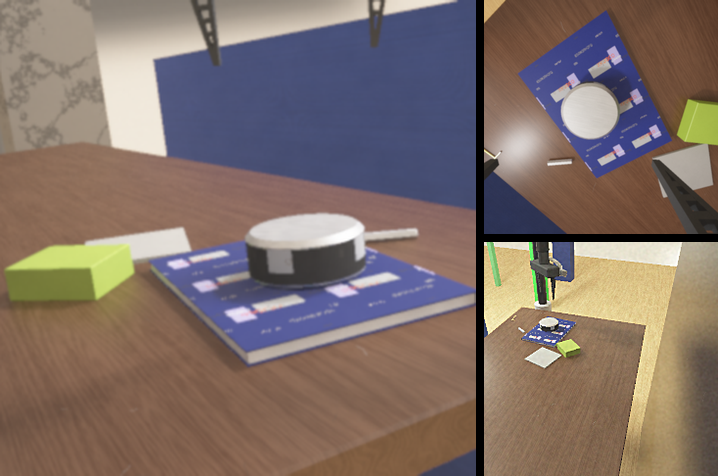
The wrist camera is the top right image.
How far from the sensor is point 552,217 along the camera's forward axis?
33.2cm

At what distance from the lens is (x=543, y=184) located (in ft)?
0.992

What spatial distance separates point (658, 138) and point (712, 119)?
8.5 centimetres

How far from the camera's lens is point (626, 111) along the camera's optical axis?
0.247 metres

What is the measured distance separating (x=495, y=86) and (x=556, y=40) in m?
0.126

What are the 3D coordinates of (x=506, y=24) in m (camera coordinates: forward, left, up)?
(0.210, 0.137, 0.133)

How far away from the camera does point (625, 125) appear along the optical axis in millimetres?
255

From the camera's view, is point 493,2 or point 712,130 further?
point 493,2

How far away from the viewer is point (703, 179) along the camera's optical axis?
0.989 ft

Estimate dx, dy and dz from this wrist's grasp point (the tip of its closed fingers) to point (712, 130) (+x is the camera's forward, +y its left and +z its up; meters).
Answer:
(0.146, -0.195, 0.008)

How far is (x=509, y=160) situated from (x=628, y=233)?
0.318 meters

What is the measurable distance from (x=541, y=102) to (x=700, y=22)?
26.4cm

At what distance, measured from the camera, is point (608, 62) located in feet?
0.726

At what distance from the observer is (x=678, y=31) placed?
0.220m

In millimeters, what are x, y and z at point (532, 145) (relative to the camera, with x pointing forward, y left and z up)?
(273, 128, -53)

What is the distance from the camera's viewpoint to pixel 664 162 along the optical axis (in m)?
0.287

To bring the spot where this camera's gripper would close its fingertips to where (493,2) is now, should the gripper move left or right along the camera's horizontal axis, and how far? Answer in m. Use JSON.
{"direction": "left", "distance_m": 0.608}

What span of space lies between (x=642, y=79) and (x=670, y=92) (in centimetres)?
5.4

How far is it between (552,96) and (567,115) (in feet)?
0.166

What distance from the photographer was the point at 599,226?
1.129 ft

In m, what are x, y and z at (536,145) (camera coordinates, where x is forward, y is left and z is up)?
(0.273, 0.120, -0.053)
